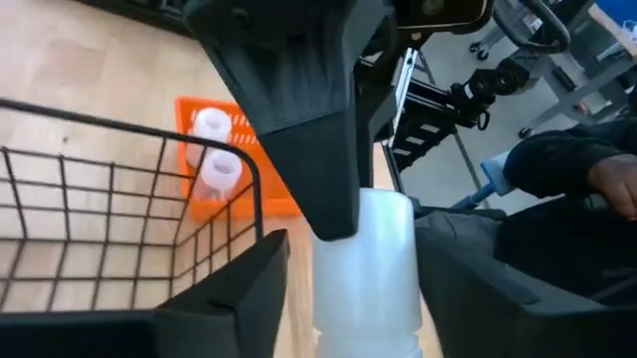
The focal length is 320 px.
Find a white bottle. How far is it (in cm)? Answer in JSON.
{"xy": [368, 318], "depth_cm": 9.2}
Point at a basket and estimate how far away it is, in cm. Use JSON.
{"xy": [280, 204], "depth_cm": 30.6}
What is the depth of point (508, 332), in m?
0.061
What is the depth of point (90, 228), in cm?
25.3
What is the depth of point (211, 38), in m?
0.098
